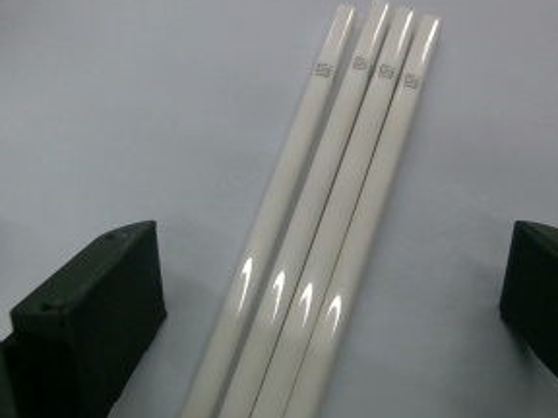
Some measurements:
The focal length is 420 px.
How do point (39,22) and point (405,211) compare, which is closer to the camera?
point (405,211)
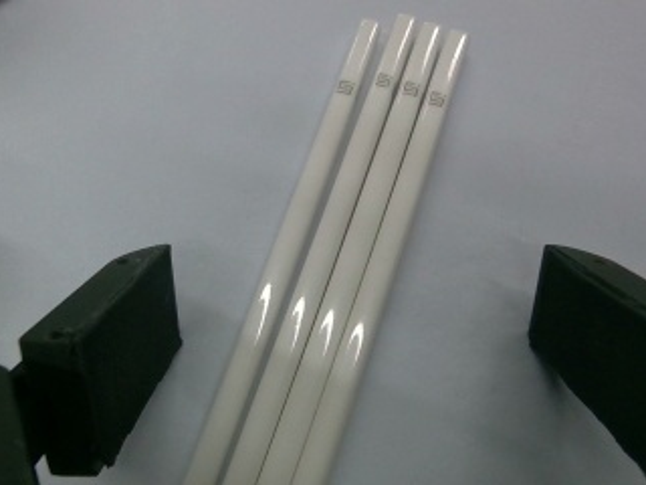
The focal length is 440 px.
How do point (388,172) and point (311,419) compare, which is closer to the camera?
point (311,419)
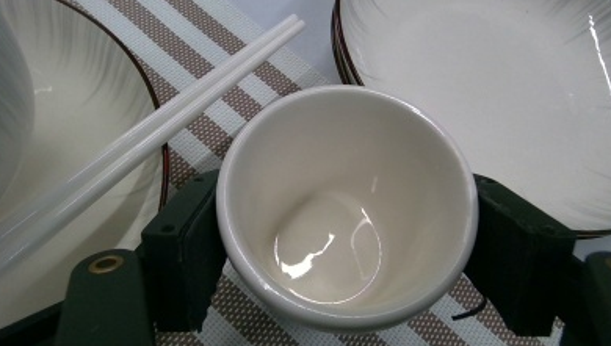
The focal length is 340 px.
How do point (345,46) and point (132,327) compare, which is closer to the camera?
point (132,327)
